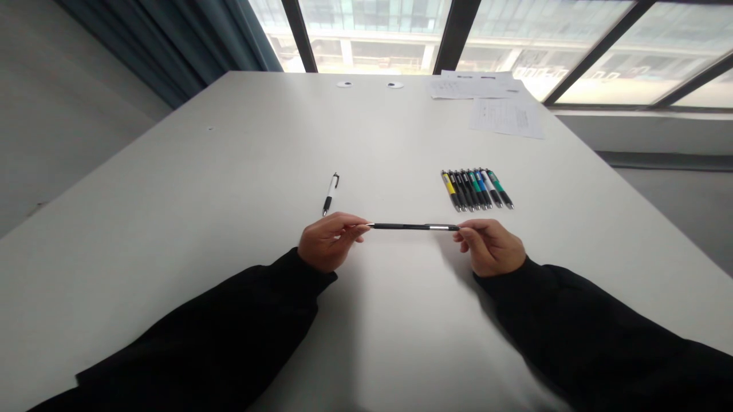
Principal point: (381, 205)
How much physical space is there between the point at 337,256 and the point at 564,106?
2.090m

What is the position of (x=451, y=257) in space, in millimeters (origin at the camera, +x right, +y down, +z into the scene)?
(119, 117, 303)

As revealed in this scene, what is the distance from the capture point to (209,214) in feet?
1.245

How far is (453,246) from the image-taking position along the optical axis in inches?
12.32

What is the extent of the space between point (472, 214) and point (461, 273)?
145 mm

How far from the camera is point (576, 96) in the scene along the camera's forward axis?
4.687 feet

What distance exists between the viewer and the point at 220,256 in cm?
36.4

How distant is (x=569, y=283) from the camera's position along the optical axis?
0.222 m

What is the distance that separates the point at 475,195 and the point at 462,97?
57.0 cm

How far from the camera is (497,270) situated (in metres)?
0.228

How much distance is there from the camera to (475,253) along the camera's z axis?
242 millimetres

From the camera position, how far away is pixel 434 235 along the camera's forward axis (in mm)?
325

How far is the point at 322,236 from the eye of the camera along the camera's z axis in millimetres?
225

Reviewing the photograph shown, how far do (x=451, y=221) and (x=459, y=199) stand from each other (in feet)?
0.240

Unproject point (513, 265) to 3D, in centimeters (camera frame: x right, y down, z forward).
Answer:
(16.3, 9.9, 22.1)

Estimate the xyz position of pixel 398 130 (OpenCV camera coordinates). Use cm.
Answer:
(5.2, -29.9, 53.4)
